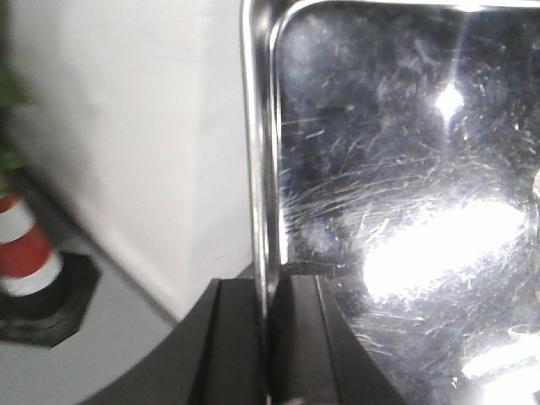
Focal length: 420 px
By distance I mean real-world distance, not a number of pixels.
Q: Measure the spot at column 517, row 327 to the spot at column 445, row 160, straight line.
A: ~7.0 centimeters.
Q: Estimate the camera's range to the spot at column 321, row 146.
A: ~14.7 centimeters.
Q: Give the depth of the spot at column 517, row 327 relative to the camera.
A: ~15.9 centimeters.
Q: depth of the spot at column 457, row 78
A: ~14.8 centimeters.
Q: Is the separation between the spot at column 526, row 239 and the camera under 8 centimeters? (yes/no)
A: No.
